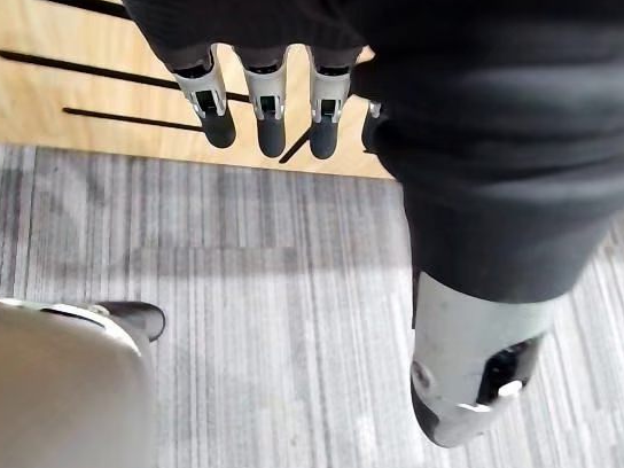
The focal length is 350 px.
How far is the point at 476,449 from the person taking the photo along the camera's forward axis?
0.726 metres

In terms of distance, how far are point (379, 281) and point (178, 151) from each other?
1.554 feet

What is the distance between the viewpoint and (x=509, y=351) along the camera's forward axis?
0.079 metres

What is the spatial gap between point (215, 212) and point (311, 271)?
0.725 feet

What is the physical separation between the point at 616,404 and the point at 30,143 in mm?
1399

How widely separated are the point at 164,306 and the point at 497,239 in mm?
611

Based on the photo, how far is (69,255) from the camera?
564mm

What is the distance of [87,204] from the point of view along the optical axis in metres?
0.592

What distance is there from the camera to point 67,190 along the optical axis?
587mm

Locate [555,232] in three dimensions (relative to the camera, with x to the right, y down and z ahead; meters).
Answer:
(0.044, 0.000, 0.064)

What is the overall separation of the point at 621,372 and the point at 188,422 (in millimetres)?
1064

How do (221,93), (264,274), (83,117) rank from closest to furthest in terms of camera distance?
(221,93) → (83,117) → (264,274)

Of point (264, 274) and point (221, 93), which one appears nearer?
point (221, 93)

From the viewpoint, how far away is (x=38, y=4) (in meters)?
0.326

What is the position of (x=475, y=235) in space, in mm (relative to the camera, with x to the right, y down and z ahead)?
(32, 0, 69)

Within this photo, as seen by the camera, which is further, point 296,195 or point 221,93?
point 296,195

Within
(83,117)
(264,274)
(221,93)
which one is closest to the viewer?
(221,93)

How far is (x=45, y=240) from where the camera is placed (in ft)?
1.830

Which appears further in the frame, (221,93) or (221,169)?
(221,169)

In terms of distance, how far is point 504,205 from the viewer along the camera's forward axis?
62mm

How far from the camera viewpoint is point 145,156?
0.637 m

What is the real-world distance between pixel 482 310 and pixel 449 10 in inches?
2.30

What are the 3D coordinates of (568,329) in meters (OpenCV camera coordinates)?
(0.646, 0.242, 0.884)
